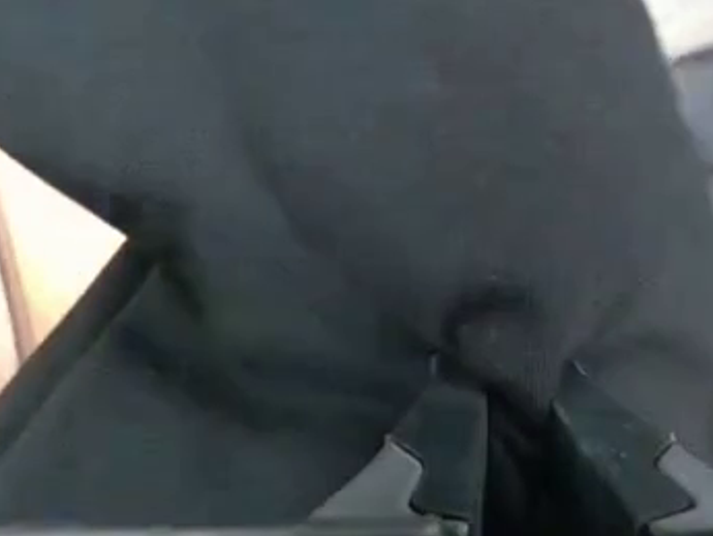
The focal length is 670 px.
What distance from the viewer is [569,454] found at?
0.074 m

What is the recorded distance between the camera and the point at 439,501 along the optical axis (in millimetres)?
60

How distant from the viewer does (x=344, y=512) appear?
60 mm

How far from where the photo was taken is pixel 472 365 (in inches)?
3.74

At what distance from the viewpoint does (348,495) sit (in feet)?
0.208

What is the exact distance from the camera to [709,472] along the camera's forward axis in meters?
0.062

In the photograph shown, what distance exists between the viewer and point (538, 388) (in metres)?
0.089

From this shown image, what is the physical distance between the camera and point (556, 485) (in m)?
0.080

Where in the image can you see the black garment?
(492,338)
